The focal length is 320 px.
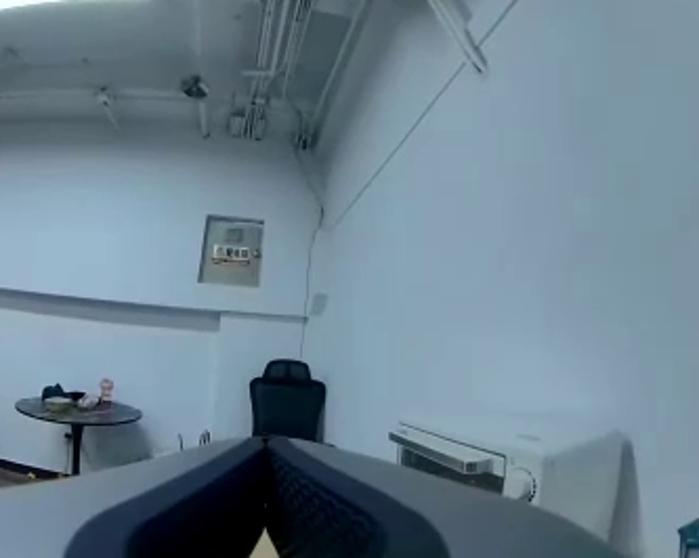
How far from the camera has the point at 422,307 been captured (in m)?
1.177

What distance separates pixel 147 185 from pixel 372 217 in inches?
70.39

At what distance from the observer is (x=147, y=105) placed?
2.060 metres

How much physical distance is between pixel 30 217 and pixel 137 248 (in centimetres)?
101.8

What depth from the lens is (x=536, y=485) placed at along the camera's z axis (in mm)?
376

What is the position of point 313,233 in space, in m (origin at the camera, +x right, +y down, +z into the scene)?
(-0.273, -0.357, 2.478)

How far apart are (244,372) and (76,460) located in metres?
1.260

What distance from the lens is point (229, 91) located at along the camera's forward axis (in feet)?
6.868

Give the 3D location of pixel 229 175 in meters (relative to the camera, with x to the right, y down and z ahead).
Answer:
(-0.941, -0.860, 2.380)

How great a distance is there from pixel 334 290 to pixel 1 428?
2801 millimetres

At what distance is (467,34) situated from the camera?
962mm

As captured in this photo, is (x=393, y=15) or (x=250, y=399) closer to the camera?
(x=393, y=15)

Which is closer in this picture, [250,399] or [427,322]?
[427,322]

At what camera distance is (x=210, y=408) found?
201.3cm

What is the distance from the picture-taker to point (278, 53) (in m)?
1.793

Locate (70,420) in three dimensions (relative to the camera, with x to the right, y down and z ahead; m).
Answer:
(-1.369, 0.730, 1.113)

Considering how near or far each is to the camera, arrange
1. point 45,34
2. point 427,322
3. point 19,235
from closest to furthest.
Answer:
point 427,322
point 45,34
point 19,235

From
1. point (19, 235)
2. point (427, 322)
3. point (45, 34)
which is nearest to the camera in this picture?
point (427, 322)

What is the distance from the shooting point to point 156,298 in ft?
6.457

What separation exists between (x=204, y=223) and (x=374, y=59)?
5.318 ft

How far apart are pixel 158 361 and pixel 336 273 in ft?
4.691

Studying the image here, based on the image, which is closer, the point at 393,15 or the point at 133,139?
the point at 393,15

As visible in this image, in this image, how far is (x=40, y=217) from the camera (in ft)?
5.685
